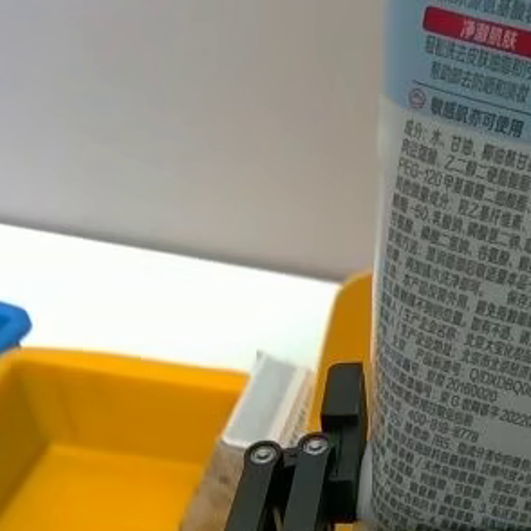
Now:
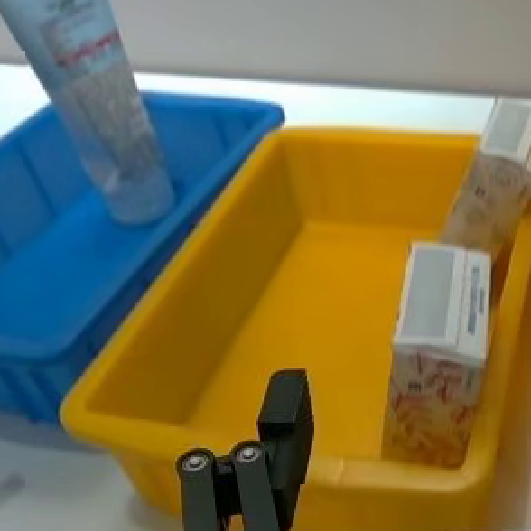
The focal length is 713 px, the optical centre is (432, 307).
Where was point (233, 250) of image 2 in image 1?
out of view
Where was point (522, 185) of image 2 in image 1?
hidden
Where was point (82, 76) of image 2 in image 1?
out of view
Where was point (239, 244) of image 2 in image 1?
out of view
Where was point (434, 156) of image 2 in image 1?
[195, 395]
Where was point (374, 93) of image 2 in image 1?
[167, 261]
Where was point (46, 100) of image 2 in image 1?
out of view
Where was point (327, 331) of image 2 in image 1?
out of view
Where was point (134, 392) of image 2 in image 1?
out of view
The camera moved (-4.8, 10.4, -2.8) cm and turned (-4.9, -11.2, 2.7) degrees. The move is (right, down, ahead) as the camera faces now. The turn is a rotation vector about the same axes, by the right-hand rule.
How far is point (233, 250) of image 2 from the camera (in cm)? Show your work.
Same point in image 1: out of view, so can't triangulate
Depth by eye: about 38.6 cm
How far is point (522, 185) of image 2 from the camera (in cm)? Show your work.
Same point in image 1: hidden, so can't triangulate
Depth by eye: about 33.5 cm
